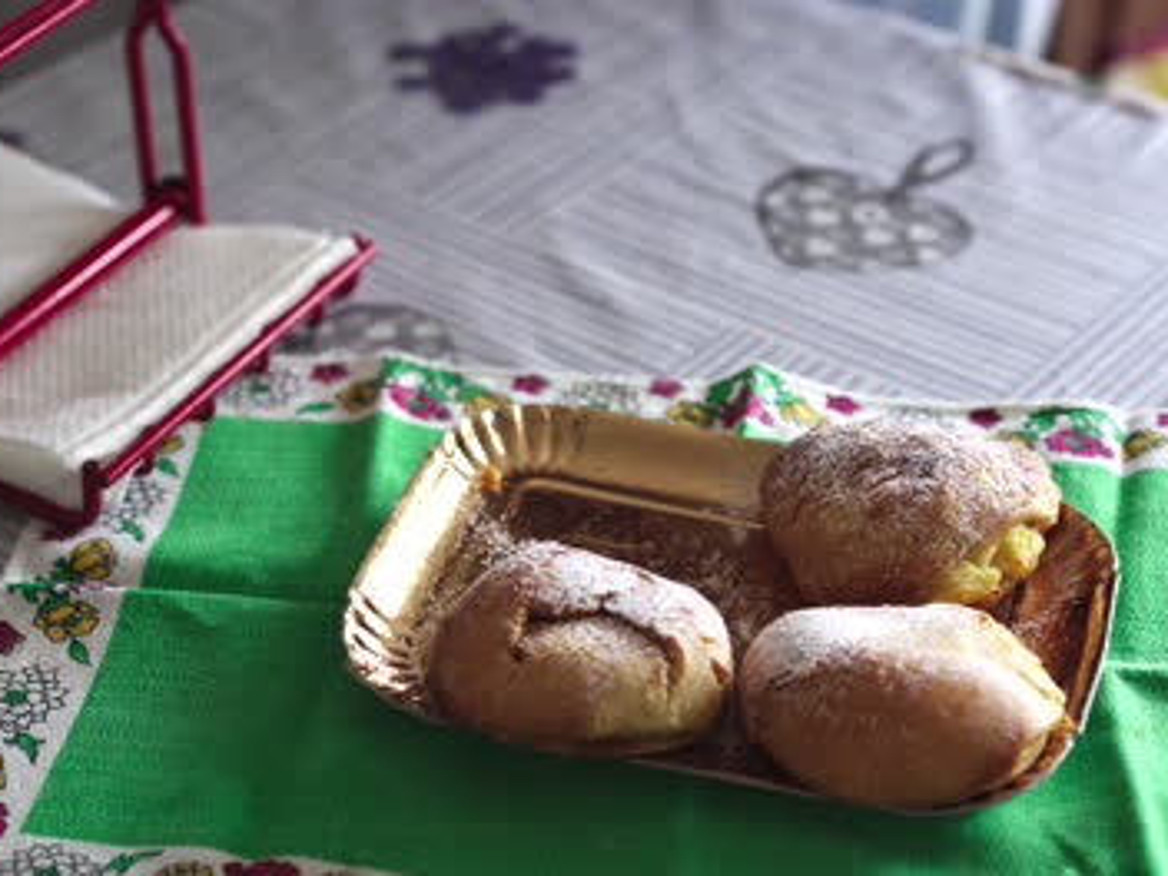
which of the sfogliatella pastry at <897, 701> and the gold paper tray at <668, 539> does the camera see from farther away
Looks like the gold paper tray.
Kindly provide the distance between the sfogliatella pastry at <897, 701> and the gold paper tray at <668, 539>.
Looks like 141 millimeters.
